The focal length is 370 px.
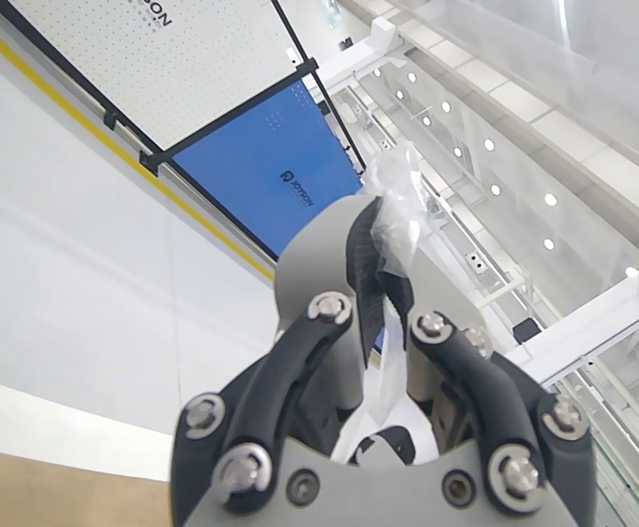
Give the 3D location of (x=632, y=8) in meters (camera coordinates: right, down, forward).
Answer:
(3.852, -3.175, 3.623)

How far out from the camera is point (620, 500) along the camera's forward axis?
6.234m

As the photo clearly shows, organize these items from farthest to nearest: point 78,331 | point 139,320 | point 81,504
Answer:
point 139,320, point 78,331, point 81,504

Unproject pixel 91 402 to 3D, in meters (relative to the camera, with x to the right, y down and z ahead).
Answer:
(-0.656, 0.401, 1.205)

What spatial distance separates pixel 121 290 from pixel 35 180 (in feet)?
1.636

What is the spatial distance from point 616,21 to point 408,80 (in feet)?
14.345

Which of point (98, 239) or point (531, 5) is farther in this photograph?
point (531, 5)

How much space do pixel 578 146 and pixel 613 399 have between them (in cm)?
474.4

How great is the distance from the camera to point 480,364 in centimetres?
7.7

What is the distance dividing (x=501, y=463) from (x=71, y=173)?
6.480 feet

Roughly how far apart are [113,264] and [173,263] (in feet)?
1.318

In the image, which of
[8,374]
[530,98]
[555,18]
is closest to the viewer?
[8,374]

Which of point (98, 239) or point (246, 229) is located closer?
point (98, 239)

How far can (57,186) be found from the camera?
156.1 cm

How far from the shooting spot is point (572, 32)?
454.5 cm

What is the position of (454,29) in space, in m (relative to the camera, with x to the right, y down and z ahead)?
(2.615, -4.671, 6.604)

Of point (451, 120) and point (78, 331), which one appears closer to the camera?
point (78, 331)

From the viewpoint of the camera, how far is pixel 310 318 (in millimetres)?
89

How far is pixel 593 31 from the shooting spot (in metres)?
4.249

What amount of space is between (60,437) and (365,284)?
484 millimetres

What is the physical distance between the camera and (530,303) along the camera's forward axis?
687.0cm

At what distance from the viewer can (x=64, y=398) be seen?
1139 mm

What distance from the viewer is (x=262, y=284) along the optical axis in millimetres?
2848
